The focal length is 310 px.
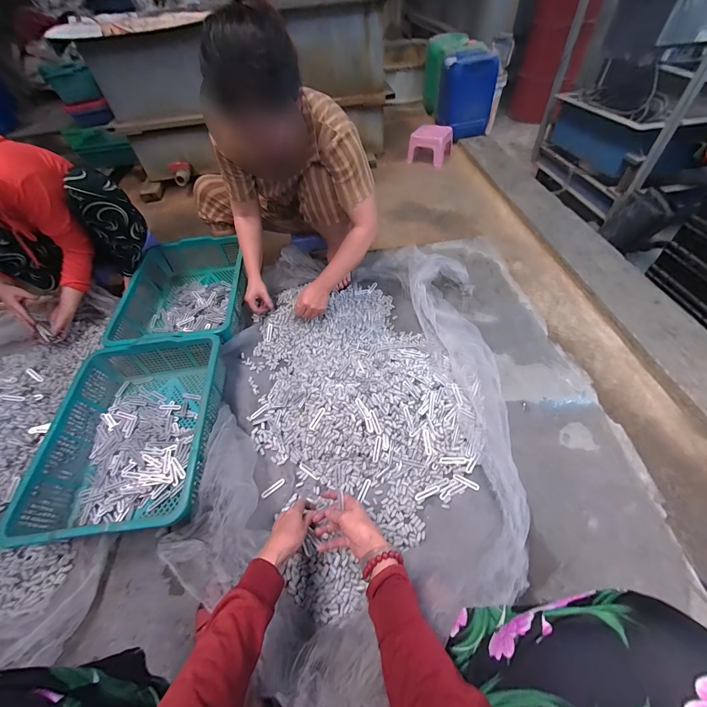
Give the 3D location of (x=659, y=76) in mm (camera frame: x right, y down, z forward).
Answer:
(1362, -1232, 1392)

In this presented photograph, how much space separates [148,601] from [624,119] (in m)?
2.63

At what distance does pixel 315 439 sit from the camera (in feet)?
2.47

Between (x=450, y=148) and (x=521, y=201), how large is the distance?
0.84 m

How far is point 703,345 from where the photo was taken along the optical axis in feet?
3.24

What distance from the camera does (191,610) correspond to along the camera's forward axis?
61.4 centimetres

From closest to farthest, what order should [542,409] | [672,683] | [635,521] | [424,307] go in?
[672,683]
[635,521]
[542,409]
[424,307]

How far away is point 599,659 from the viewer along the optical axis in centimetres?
27.8

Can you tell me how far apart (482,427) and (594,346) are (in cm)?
63.4

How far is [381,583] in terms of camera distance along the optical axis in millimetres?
431

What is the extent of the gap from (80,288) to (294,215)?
0.77 meters

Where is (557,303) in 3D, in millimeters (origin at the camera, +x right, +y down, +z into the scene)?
(814, -201, 1244)

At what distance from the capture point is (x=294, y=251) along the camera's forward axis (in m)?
1.25

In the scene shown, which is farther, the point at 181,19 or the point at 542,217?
the point at 181,19

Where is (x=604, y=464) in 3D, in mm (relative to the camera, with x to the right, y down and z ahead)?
(567, 251, 705)

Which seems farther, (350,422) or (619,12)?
(619,12)

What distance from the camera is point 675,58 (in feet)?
4.65

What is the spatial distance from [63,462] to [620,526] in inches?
51.23

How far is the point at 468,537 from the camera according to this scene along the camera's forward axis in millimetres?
612

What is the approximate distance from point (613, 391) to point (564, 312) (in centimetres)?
35.6

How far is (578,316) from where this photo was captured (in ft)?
3.87

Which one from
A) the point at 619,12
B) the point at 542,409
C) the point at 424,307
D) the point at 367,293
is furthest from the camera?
the point at 619,12
